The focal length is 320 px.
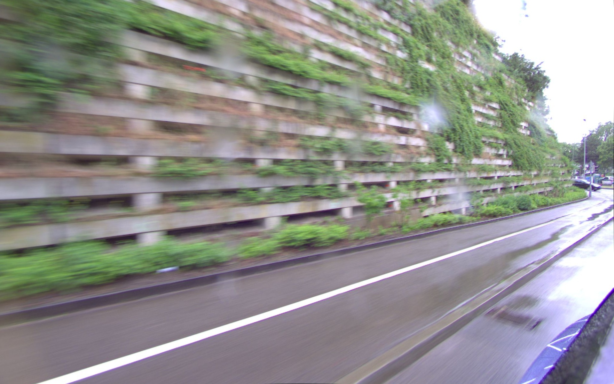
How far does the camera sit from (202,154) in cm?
589

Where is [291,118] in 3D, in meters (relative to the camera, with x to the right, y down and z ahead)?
(-0.27, -1.54, 7.34)

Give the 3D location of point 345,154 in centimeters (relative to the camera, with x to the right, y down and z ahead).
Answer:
(116, -88, 853)

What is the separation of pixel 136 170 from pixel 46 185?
1148mm

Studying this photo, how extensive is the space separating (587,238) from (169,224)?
33.9 feet

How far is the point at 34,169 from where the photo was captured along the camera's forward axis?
4.27m

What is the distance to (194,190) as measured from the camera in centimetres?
580

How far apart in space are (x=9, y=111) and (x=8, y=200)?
110 cm

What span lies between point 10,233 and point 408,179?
32.3 feet

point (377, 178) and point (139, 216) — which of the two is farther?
point (377, 178)

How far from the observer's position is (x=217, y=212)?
5.73 meters

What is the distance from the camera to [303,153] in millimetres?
7526

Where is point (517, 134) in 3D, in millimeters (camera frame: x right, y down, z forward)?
(12833, -3098, 18981)

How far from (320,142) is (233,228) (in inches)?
117

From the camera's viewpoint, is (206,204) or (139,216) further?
(206,204)

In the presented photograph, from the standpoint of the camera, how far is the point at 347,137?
8601 millimetres

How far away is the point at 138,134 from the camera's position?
512 centimetres

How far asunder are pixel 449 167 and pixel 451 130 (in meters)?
1.59

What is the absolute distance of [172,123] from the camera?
18.9 ft

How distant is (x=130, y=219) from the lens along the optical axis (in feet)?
15.8

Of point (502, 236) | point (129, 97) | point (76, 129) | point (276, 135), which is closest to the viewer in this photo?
point (76, 129)

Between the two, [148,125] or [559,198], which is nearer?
[148,125]

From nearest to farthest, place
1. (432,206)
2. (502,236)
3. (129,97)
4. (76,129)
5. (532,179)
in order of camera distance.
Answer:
(76,129)
(129,97)
(502,236)
(432,206)
(532,179)
